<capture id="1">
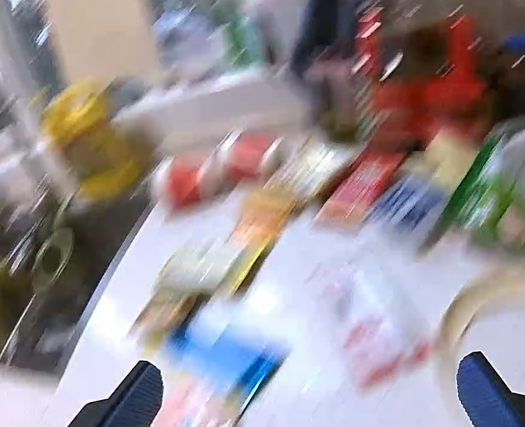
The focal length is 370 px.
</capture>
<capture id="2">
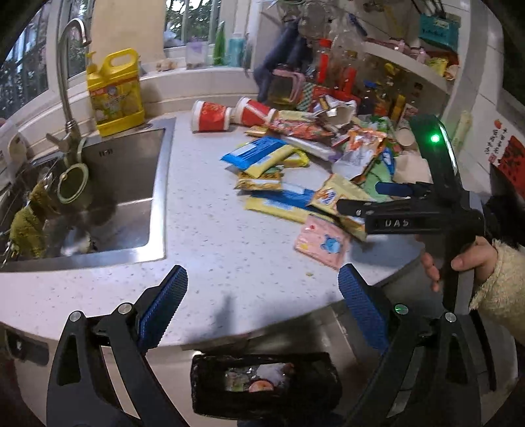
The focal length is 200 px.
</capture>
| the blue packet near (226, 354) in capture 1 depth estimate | 30.1 centimeters |
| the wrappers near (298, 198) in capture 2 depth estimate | 27.9 centimeters |
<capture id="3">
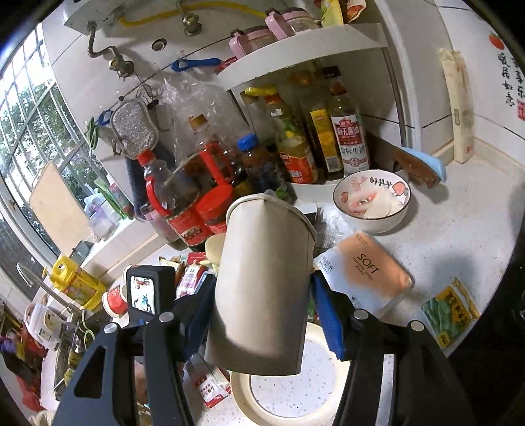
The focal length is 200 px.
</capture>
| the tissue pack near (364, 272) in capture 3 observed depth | 21.5 centimeters |
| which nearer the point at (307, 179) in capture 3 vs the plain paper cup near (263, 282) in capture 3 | the plain paper cup near (263, 282) in capture 3 |
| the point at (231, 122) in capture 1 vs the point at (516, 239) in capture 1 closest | the point at (516, 239) in capture 1 |
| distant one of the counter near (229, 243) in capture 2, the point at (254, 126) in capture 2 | the point at (254, 126) in capture 2 |
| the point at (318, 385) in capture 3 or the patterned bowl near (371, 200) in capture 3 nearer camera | the point at (318, 385) in capture 3 |
